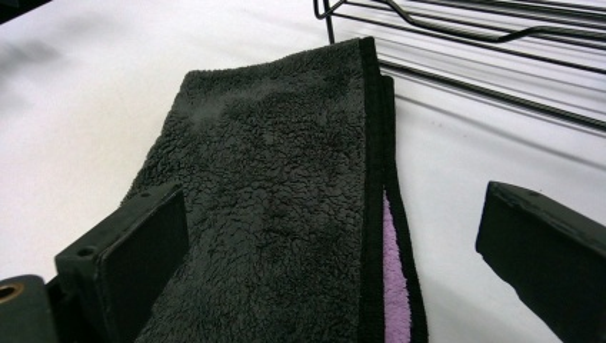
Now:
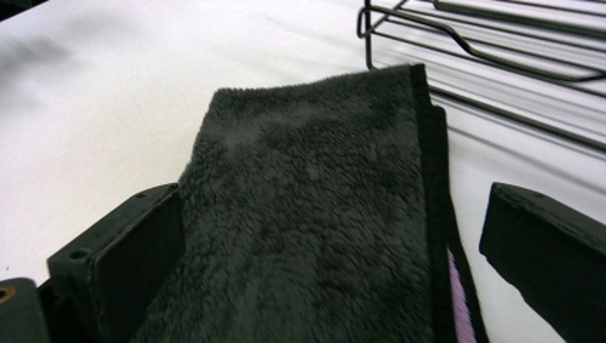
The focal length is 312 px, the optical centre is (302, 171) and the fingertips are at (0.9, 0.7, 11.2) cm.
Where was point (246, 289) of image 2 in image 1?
[201, 239]
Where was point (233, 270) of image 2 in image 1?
[191, 224]
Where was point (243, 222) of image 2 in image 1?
[203, 183]
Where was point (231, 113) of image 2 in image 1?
[200, 92]
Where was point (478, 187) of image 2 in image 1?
[423, 148]
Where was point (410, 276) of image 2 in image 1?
[346, 220]
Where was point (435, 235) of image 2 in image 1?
[373, 184]
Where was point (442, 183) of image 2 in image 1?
[385, 142]
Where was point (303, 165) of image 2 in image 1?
[260, 132]
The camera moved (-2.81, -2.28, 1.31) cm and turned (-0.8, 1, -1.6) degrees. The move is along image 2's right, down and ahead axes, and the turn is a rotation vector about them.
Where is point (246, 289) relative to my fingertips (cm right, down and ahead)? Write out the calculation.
In image 1: (201, 239)
Lens distortion: small
Without the rotation = (201, 239) rotated by (0.8, -1, 1.6) degrees = (193, 232)
Disparity in y = 232 - 289 = -57 px
Pixels from centre = 232 - 171 = 61 px
Depth = (focal length × move down - pixels from centre × move ahead) / disparity = (312 × (-2.28) - 61 × 1.31) / (-57) = (-711.36 - 79.91) / (-57) = -791.27 / (-57) = 13.9 cm
Right of the camera = (x - centre x) × depth / focal length = (246 - 302) × 13.9 / 312 = -2.5 cm
Down from the camera = (y - centre y) × depth / focal length = (289 - 171) × 13.9 / 312 = 5.3 cm
From the fingertips = (right, down, depth) - fingertips = (-2.5, 5.3, 13.9) - (0.9, 0.7, 11.2) = (-3.4, 4.6, 2.7) cm
Between the fingers? no
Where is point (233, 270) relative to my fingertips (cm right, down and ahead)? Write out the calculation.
In image 1: (191, 224)
Lens distortion: small
Without the rotation = (191, 224) rotated by (0.8, -1, 1.6) degrees = (184, 217)
Disparity in y = 217 - 270 = -53 px
Pixels from centre = 217 - 171 = 46 px
Depth = (focal length × move down - pixels from centre × move ahead) / disparity = (312 × (-2.28) - 46 × 1.31) / (-53) = (-711.36 - 60.26) / (-53) = -771.62 / (-53) = 14.6 cm
Right of the camera = (x - centre x) × depth / focal length = (233 - 302) × 14.6 / 312 = -3.2 cm
Down from the camera = (y - centre y) × depth / focal length = (270 - 171) × 14.6 / 312 = 4.6 cm
From the fingertips = (right, down, depth) - fingertips = (-3.2, 4.6, 14.6) - (0.9, 0.7, 11.2) = (-4.1, 3.9, 3.4) cm
Between the fingers? no
